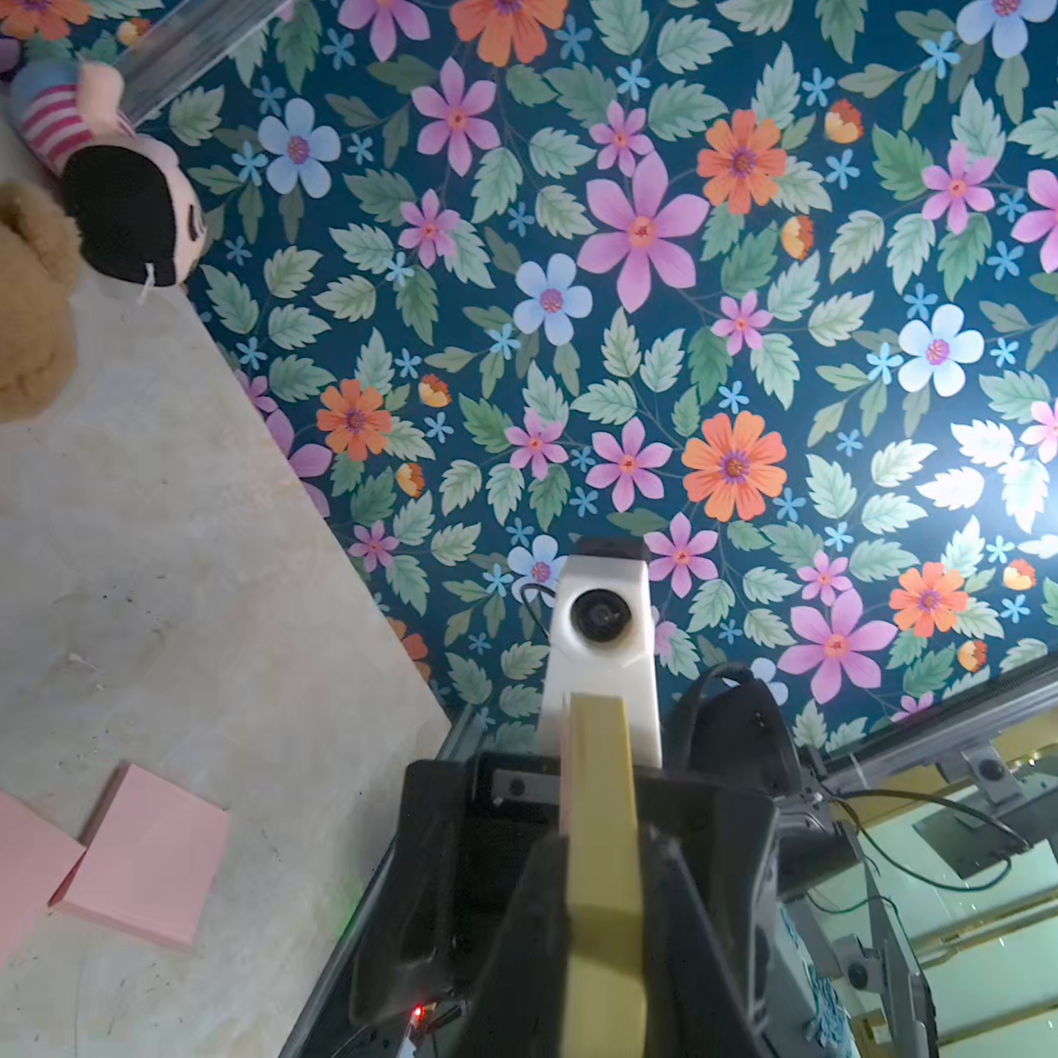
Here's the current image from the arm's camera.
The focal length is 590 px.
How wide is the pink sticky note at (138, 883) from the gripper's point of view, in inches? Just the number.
3.1

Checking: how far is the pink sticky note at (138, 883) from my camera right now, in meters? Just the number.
0.355

